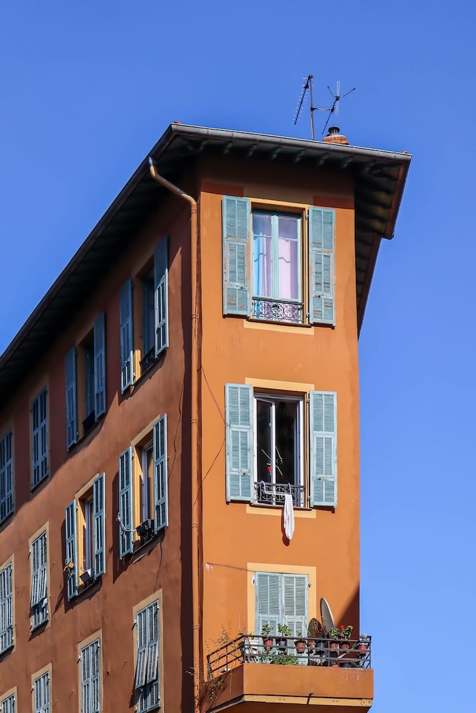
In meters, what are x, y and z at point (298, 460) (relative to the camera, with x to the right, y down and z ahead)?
(0.92, 1.58, 25.17)

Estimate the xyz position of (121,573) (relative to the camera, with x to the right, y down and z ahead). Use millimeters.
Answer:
(-1955, 3636, 27641)

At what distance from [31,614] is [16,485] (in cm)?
340

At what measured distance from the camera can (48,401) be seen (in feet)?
108

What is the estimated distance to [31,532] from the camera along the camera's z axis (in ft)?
110

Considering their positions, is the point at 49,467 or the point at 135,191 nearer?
the point at 135,191

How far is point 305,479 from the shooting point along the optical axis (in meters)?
25.0

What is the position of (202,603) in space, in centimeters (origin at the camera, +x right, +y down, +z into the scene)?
(-52, 359, 2394)

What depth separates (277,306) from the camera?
25.8 meters

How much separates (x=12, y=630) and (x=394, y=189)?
517 inches

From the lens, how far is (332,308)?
26062mm

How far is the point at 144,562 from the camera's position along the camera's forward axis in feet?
86.9

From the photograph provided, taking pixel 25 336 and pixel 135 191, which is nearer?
pixel 135 191

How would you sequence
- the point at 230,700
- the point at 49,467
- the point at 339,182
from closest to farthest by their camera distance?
1. the point at 230,700
2. the point at 339,182
3. the point at 49,467

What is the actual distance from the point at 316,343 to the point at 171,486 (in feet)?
10.5

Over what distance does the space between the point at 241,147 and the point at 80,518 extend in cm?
830

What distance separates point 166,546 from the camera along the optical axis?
25.6m

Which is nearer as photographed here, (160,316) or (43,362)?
(160,316)

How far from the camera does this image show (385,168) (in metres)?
26.6

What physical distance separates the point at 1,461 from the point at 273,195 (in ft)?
41.7

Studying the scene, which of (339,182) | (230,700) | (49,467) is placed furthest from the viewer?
(49,467)

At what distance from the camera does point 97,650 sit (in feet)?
93.7

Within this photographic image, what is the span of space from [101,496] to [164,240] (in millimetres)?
4969
